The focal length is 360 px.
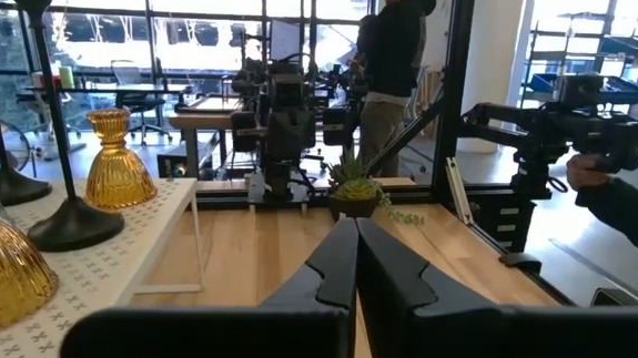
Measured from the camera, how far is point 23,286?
21.3 centimetres

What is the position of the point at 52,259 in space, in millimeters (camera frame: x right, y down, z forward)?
(-199, 61, 270)

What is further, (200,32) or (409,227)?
(200,32)

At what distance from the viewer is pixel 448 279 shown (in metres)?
0.067

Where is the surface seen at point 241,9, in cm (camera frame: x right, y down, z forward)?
(-84.6, -185.0, 388.9)

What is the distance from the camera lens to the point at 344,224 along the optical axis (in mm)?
102

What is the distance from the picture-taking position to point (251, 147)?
0.600 m

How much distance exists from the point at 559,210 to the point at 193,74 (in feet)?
12.728

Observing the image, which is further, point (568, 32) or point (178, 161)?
point (568, 32)

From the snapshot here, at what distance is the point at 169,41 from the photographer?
3.951m

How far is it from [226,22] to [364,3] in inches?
59.67

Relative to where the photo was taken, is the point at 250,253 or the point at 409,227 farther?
the point at 409,227

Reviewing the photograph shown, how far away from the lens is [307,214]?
29.78 inches

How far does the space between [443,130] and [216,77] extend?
3715mm

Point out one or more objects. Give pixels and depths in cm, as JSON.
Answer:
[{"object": "person", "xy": [394, 38], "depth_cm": 258.0}]

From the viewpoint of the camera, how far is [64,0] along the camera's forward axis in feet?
12.720

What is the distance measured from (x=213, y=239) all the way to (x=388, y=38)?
7.697 feet

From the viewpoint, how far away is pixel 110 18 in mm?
3911
